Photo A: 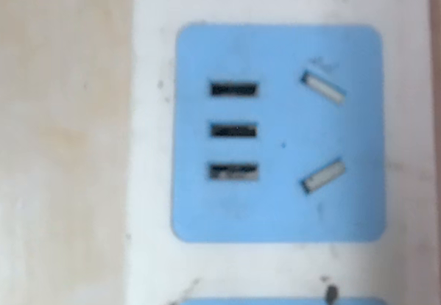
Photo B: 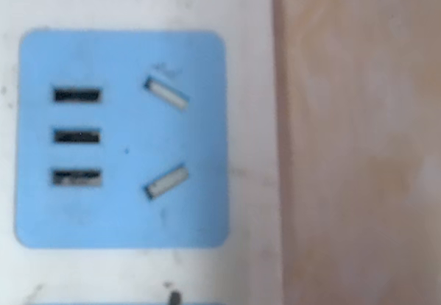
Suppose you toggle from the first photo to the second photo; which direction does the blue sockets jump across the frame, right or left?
left
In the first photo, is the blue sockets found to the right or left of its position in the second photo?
right
